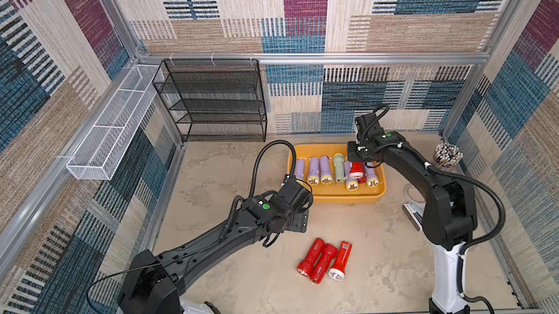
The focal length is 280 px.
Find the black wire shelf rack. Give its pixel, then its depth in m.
(210, 99), 1.116 m
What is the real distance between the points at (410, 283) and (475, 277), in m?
0.252
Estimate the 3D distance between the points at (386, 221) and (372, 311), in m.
0.294
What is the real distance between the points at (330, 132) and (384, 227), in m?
0.494
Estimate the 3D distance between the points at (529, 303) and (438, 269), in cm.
45.8
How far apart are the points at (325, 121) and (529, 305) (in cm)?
92.6
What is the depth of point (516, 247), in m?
0.871
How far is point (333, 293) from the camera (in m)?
0.829
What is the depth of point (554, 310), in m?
0.745
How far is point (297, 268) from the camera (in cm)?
84.6
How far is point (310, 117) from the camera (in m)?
1.195
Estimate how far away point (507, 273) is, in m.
0.898
